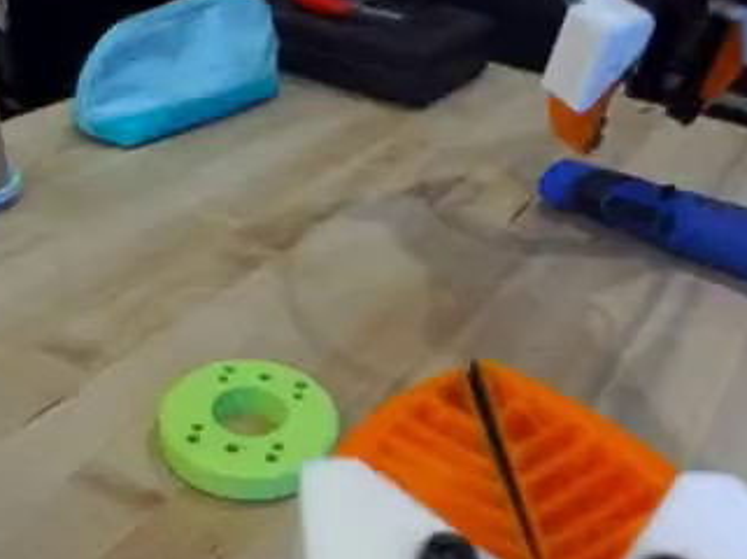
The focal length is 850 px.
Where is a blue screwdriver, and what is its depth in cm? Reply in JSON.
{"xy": [722, 234], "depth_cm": 57.3}
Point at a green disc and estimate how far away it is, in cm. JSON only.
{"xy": [247, 418], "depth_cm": 43.2}
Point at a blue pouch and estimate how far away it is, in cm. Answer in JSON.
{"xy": [180, 66], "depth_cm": 72.5}
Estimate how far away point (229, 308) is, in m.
0.523
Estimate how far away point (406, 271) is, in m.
0.572
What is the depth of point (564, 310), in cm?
54.3
